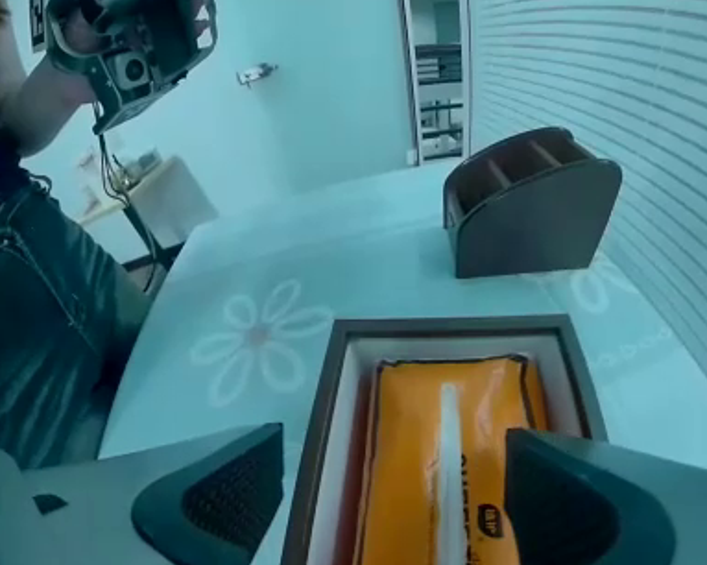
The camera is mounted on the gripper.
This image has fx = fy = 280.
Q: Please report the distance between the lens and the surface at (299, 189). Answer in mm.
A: Estimated at 1620 millimetres.
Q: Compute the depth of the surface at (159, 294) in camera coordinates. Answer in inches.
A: 15.5 inches, roughly.
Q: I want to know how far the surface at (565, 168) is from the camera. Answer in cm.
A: Estimated at 17.7 centimetres.
